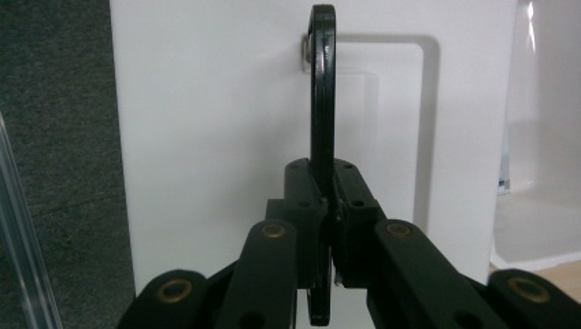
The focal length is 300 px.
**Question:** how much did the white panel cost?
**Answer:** can't tell from the photo

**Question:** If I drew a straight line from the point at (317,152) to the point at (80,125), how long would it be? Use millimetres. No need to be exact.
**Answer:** 1003 millimeters

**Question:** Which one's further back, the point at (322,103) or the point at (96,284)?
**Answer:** the point at (96,284)

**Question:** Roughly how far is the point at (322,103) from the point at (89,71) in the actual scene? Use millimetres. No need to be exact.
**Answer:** 998 millimeters

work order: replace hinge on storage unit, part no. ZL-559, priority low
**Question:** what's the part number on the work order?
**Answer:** ZL-559

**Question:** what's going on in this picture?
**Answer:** a black gripper is closed around a thin, dark, glossy object above a smooth white panel, with dark grey flooring on the left and a white tray-like thing on the right.

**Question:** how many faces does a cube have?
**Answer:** a cube has six faces.

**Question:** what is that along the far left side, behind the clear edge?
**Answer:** it's a dark grey textured surface that looks like carpet.

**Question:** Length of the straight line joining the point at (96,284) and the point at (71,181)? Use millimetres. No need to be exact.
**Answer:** 341 millimeters

